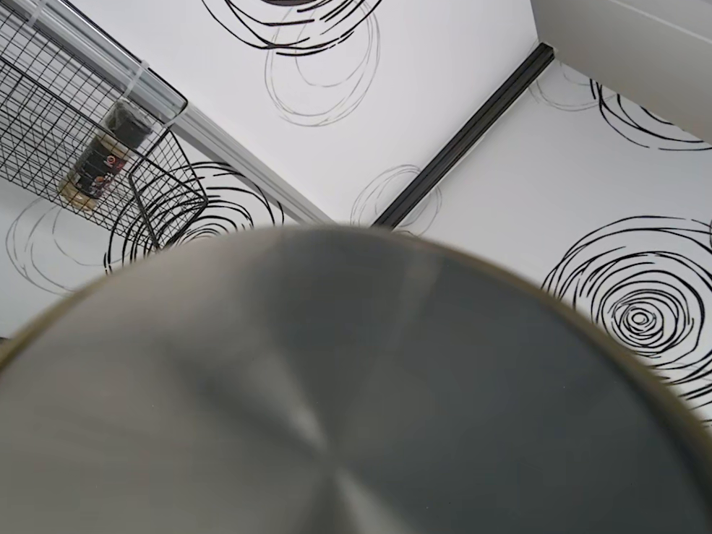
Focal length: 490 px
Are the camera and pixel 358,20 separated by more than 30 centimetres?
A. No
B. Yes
B

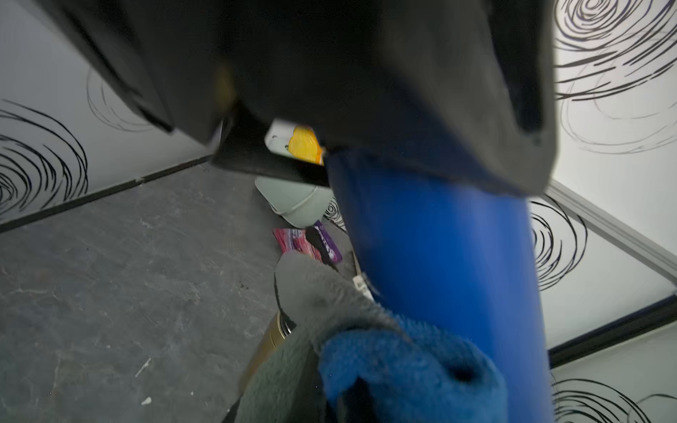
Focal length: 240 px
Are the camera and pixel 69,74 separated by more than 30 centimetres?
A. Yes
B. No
A

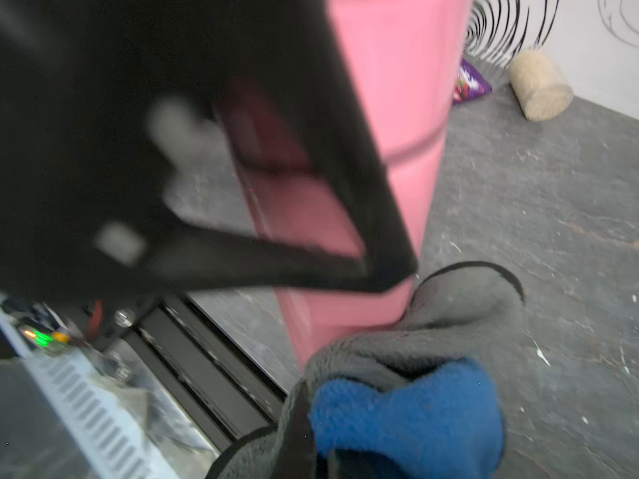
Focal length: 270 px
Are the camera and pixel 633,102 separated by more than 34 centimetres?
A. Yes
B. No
A

